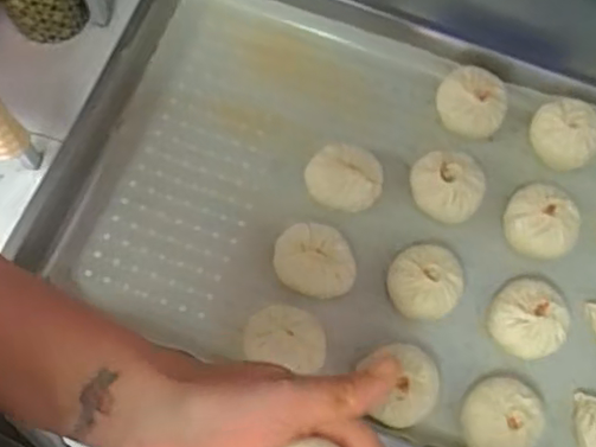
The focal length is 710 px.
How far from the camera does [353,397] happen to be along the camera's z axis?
33.1 cm

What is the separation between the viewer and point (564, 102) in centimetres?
66.6

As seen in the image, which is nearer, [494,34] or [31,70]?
[494,34]

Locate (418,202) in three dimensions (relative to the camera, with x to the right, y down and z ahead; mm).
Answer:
(110, -19, 646)

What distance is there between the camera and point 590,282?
63.5 cm

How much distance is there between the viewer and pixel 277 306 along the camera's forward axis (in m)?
0.600

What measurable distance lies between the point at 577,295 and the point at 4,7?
1360mm

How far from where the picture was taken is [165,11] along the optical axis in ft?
2.350

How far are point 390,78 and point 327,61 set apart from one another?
64 millimetres

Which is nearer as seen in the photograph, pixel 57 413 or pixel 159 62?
pixel 57 413

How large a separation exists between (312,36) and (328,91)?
6.4 cm

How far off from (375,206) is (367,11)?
201 millimetres

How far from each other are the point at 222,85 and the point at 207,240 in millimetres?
161

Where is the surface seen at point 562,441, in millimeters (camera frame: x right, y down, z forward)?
(222, 183, 584)

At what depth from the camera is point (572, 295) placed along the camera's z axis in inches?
24.83

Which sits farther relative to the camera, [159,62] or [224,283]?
[159,62]

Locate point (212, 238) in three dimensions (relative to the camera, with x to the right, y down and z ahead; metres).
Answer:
(-0.077, 0.014, 0.649)

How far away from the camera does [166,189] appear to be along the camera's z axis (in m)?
0.664

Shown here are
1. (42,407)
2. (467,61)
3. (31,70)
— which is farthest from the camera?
(31,70)

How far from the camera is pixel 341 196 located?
633mm

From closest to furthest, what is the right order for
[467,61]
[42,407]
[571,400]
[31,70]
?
[42,407] < [571,400] < [467,61] < [31,70]

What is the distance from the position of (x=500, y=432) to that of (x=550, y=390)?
0.080m

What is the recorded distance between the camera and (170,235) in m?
0.648
